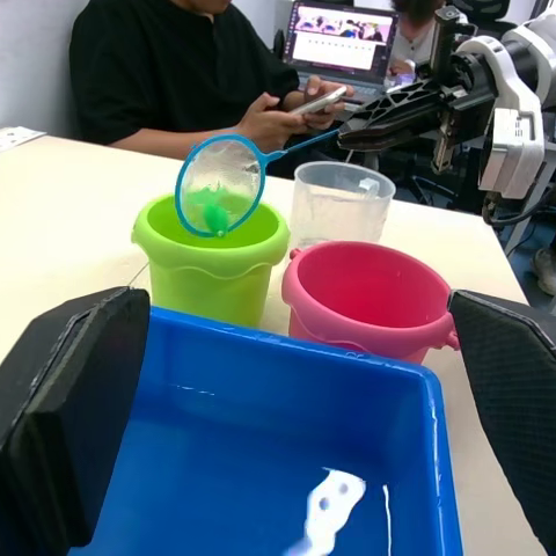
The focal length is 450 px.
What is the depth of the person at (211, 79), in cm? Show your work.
Physical size ~ 46.2 cm
Edge pixels: (71, 79), (321, 79)
Size in the image = 321 - 71 = 250 px
Distance from the camera = focal length * physical size / size in the image = 450 * 46.2 / 250 = 83.2 cm
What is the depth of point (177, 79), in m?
0.88
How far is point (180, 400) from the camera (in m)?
0.28
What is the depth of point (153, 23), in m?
0.85
